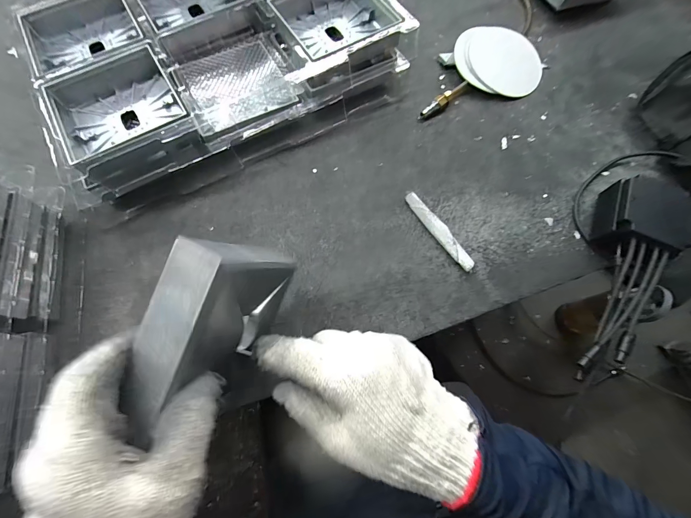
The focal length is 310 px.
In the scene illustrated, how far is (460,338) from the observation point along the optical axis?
3.764ft

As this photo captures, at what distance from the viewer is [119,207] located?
40.5 cm

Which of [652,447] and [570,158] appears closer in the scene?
[570,158]

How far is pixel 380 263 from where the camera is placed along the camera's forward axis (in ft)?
1.23

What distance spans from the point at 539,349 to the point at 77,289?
4.494 feet

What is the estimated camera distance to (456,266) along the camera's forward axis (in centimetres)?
37.6

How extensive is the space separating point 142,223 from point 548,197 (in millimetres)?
530

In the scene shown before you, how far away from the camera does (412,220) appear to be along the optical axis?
0.40 metres

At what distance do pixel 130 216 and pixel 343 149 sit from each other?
0.29 m

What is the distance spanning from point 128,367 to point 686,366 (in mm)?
1734

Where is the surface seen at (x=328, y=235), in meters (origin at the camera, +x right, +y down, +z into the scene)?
(-0.021, -0.029, 0.384)

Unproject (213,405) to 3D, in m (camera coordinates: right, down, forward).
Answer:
(-0.086, 0.096, 0.202)

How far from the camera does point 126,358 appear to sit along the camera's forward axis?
0.20 m

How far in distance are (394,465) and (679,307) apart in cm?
205.8

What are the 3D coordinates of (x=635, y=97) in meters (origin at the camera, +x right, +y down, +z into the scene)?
(0.429, -0.240, 0.459)

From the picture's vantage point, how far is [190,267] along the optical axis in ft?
0.63

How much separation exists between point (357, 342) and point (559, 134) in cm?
44.3

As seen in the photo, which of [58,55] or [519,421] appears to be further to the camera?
[519,421]

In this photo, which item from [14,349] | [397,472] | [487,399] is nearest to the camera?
[397,472]

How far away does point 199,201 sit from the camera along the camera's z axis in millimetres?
406

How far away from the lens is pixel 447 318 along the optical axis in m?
0.35

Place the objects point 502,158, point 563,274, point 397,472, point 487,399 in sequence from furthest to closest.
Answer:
point 487,399
point 502,158
point 563,274
point 397,472

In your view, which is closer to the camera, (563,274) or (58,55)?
(563,274)
